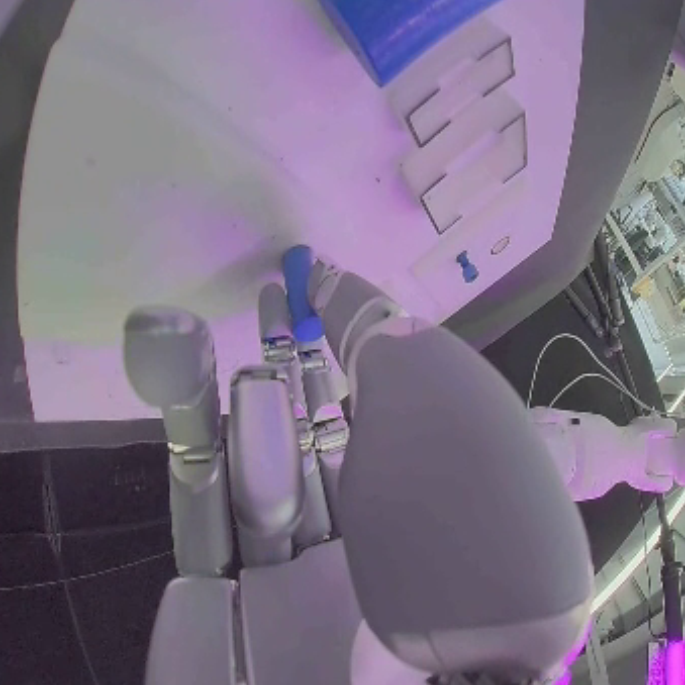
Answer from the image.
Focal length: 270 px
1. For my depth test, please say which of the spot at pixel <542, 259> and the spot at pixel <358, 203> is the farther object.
The spot at pixel <542, 259>
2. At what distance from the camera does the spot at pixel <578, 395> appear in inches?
About 22 in
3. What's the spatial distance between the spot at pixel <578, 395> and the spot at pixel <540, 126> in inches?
About 28 in
